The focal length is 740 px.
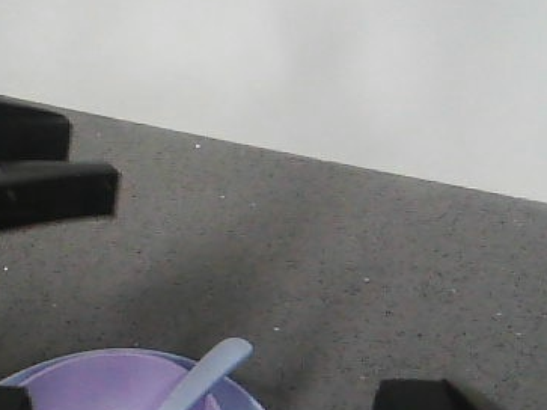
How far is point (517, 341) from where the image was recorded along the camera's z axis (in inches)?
19.98

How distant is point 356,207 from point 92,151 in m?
0.274

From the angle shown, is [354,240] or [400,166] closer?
[354,240]

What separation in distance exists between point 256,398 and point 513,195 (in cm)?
29.5

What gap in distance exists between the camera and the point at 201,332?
523 millimetres

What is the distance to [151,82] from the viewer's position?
74.6 cm

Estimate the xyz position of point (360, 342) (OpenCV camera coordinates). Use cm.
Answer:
(5.9, 9.4, 51.0)

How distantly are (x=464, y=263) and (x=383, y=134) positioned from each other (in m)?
0.144

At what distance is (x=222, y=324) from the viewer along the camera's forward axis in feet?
1.731

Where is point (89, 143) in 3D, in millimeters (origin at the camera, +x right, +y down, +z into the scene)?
(-187, -62, 748)

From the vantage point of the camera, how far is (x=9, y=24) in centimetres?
79.1

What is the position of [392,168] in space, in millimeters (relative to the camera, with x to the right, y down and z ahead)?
(104, -32, 675)

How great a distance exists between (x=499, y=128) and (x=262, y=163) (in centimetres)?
20.7

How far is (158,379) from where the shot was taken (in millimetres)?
433

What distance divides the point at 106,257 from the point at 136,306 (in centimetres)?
6.9

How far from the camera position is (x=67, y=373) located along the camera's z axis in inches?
16.56

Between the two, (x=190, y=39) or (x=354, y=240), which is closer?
(x=354, y=240)

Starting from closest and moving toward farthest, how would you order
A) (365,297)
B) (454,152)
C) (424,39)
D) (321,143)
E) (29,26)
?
1. (365,297)
2. (424,39)
3. (454,152)
4. (321,143)
5. (29,26)

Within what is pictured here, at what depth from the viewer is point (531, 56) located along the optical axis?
570mm

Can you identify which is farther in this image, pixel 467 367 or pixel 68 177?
pixel 467 367

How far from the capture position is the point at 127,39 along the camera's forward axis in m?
0.730

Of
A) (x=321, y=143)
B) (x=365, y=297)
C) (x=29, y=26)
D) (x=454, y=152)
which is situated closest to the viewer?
(x=365, y=297)

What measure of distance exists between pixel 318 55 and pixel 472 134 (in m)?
0.142
